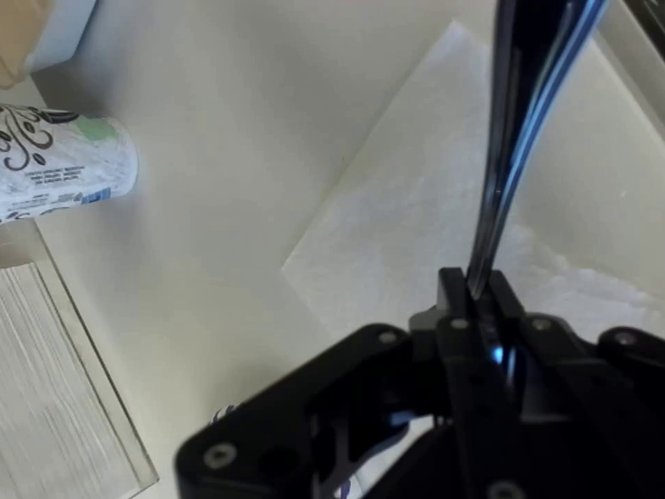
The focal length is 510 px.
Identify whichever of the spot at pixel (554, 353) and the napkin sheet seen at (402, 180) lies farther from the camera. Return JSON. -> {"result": "napkin sheet seen at (402, 180)"}
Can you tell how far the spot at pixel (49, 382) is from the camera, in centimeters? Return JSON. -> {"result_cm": 48.3}
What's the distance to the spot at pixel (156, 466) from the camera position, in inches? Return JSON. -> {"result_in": 18.9}
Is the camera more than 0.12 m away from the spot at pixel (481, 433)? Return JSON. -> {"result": false}
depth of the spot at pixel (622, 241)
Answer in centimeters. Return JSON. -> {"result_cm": 20.3}
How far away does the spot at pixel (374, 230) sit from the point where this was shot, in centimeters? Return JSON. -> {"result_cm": 27.7}
